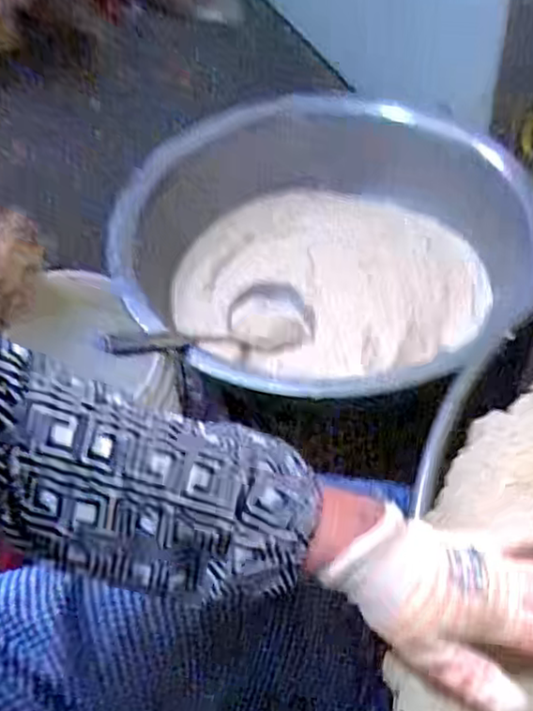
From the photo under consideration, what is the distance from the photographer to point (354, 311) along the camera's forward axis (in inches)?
37.78

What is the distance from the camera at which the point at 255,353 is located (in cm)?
94.7

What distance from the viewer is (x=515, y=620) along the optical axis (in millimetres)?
354

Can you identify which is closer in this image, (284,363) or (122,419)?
(122,419)

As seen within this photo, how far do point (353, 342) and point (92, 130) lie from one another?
1.339 metres

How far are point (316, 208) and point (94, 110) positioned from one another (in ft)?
3.479

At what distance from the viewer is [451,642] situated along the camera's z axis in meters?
0.344

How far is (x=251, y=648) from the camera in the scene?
1.407 feet

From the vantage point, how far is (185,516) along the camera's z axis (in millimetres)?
368

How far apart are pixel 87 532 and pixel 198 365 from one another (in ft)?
1.371

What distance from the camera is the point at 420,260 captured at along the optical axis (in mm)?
1037

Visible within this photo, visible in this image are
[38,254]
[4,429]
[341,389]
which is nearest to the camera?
[4,429]

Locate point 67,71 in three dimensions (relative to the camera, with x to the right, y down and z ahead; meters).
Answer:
(-0.456, -0.643, 1.981)

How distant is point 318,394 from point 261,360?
21.2 centimetres

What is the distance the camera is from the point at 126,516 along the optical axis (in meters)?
0.371

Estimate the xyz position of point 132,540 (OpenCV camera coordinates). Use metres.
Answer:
(-0.073, 0.102, 0.378)

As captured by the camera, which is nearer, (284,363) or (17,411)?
(17,411)

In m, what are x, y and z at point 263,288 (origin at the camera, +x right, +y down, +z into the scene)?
(0.000, -0.081, 0.981)

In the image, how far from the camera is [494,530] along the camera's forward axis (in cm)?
42.1

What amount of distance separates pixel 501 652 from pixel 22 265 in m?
0.728

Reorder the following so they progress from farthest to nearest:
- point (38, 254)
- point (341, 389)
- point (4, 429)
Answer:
1. point (38, 254)
2. point (341, 389)
3. point (4, 429)

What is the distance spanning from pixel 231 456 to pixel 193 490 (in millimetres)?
29
